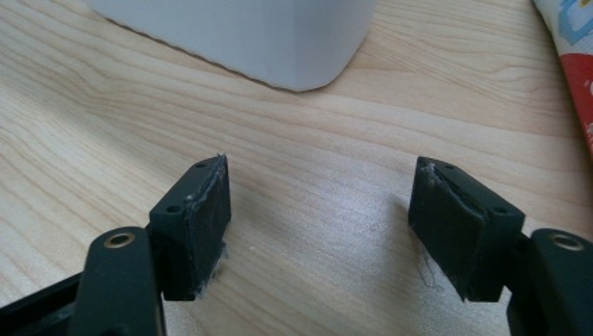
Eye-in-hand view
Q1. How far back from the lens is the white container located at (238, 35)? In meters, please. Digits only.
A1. 0.113

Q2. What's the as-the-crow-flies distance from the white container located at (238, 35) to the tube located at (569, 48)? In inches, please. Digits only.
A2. 5.3

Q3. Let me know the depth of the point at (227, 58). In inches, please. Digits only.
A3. 5.0

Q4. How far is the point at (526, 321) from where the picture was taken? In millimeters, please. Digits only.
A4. 60

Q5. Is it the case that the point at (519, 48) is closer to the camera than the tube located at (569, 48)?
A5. No.

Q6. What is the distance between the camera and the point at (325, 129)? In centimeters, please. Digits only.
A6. 12.4

